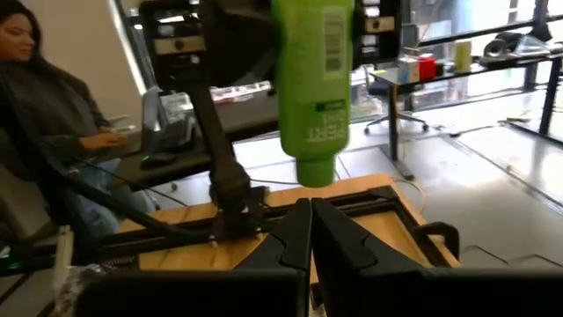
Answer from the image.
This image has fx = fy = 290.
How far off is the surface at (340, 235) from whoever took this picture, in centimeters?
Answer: 7.3 cm
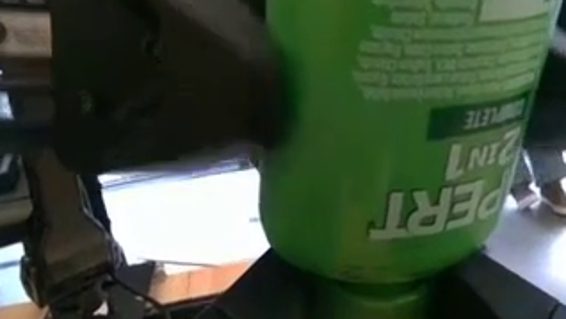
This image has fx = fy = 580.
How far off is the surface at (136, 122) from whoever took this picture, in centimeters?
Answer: 12.4 cm
